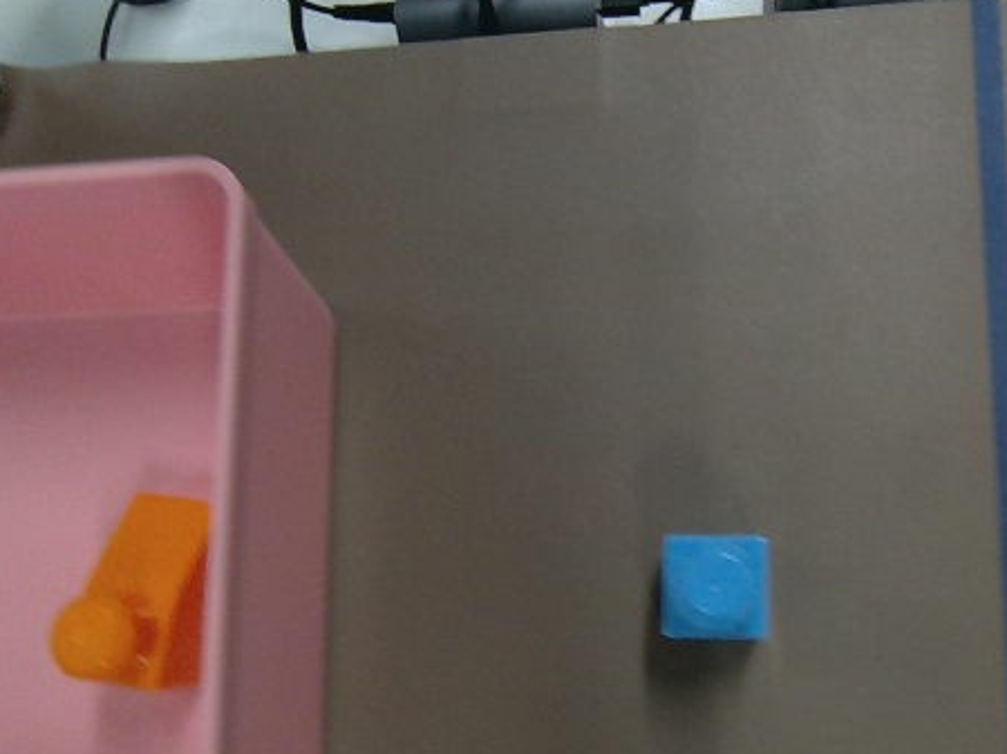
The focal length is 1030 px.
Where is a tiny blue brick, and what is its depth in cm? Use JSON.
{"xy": [714, 573], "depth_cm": 29.6}
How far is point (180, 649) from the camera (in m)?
0.330
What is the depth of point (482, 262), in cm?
37.7
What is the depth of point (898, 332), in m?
0.359
